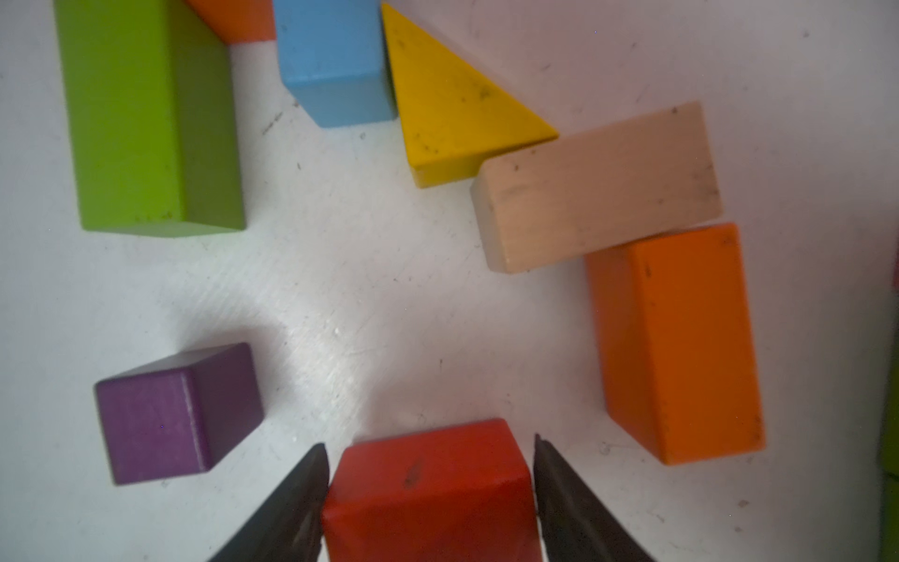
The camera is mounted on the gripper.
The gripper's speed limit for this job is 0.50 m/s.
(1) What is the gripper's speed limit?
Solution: The gripper's speed limit is 0.50 m/s.
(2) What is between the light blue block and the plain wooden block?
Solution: The yellow triangle
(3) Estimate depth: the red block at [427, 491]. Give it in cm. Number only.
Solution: 8.0
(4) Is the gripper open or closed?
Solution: Closed around a block
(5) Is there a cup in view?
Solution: No, there is no cup in view.
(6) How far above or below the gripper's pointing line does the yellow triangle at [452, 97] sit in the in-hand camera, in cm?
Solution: up by 9.1
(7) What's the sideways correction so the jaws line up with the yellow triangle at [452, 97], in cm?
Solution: right by 0.4
